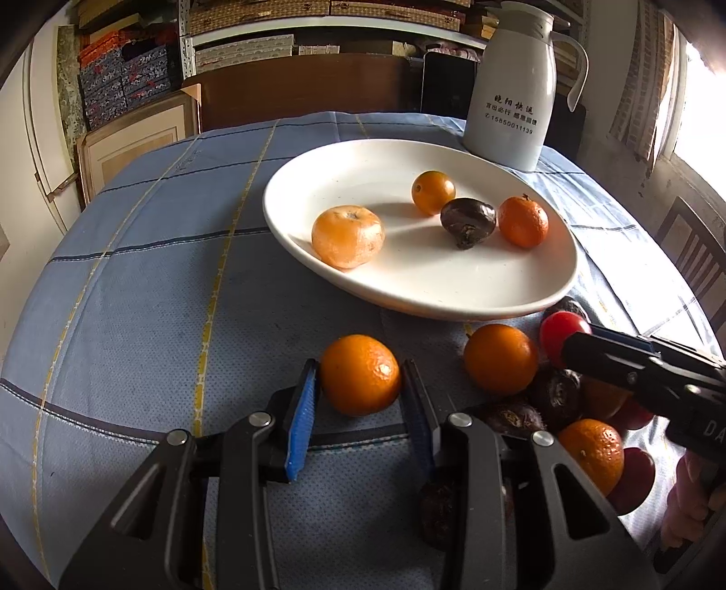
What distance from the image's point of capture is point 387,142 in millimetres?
282

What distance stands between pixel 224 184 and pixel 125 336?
0.678 feet

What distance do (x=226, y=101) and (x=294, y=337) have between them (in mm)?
1114

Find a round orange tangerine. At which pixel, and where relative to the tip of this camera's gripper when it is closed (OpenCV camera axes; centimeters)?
(360, 374), offset (0.1, -0.6, -2.7)

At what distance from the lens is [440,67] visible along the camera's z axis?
2.536 feet

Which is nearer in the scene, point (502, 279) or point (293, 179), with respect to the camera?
point (502, 279)

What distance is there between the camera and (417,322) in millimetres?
164

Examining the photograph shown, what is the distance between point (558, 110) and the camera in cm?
85.5

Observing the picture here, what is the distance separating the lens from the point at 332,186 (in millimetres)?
248

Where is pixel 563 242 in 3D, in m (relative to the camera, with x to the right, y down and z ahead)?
(0.169, -0.047, 0.182)

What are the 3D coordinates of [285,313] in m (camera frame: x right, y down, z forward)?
(-0.044, 0.009, 0.164)

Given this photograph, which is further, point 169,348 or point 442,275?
point 442,275

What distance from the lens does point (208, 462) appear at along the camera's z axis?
62 millimetres

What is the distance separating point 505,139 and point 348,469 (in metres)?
0.455

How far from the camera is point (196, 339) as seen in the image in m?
0.148

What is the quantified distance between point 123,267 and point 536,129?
550mm

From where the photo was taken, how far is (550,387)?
115 millimetres

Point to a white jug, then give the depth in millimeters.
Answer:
[515, 89], 271 millimeters

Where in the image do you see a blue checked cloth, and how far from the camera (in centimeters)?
[150, 282], 17.5 centimeters

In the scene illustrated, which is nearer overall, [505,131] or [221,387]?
[221,387]

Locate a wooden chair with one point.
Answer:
(694, 253)
